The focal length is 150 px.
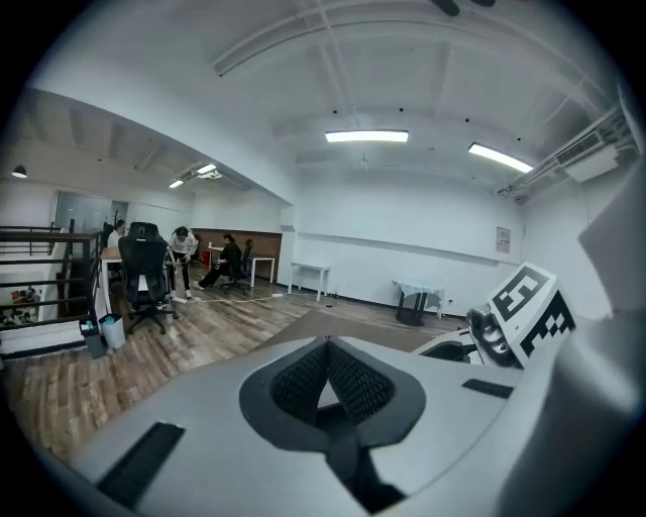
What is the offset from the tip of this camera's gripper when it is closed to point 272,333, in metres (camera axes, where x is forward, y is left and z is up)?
(1.688, 0.695, -0.906)

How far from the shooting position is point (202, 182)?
15.171 feet

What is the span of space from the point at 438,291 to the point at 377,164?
9.298 feet

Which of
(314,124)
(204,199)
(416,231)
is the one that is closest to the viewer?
(314,124)

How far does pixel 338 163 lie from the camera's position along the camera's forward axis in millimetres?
3179

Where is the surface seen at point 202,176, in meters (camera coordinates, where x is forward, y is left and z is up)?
(3.436, 3.606, 2.447)

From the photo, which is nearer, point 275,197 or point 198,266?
point 275,197

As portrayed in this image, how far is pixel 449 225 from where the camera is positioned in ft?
9.15

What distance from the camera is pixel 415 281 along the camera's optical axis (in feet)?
9.81

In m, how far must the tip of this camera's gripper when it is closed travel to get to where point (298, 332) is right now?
0.59

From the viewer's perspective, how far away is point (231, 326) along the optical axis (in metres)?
1.73

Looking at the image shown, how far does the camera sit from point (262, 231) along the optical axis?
433.9 cm

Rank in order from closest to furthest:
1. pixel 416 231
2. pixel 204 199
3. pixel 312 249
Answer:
pixel 416 231, pixel 312 249, pixel 204 199

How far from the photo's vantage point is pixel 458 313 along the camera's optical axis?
110.36 inches

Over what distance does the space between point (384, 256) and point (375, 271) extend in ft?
1.22

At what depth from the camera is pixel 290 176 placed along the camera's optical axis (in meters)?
3.31

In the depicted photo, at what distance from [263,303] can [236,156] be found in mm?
2591

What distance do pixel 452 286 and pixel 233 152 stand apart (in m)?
4.96

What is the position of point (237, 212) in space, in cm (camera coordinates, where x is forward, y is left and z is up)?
(463.3, 296.0, 158.7)

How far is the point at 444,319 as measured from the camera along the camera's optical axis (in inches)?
108.89

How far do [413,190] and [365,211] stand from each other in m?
1.19

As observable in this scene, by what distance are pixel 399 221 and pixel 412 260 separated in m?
0.90

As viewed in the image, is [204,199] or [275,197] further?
[204,199]

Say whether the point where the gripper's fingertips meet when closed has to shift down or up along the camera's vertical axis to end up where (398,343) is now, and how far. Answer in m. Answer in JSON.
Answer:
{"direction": "down", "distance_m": 0.335}

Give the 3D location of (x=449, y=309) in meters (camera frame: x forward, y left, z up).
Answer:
(2.880, -2.884, -1.165)

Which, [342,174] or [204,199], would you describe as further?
[204,199]

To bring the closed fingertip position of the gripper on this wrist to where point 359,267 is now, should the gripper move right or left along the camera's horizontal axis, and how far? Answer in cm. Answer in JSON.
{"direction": "right", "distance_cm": 80.0}
